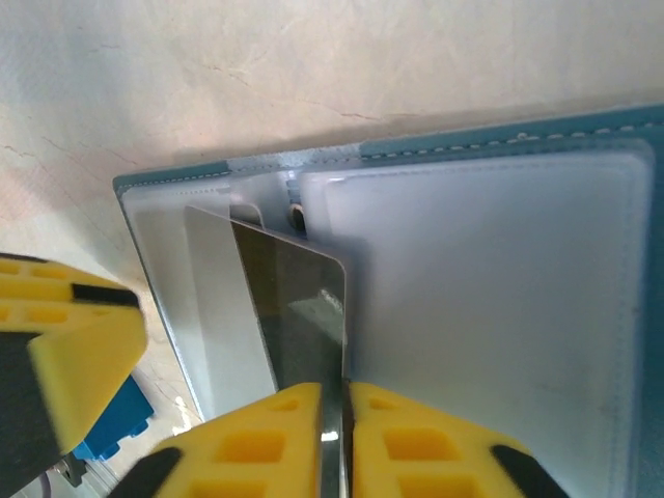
The distance between the lens and the spot at (424, 413) is 2.9 inches.
From the lens, the spot at (285, 193) is about 3.9 inches away.
The distance from the camera to the spot at (325, 65) is 3.3 inches.
Between the spot at (463, 112) and the spot at (272, 138), the lens is nearest to the spot at (463, 112).
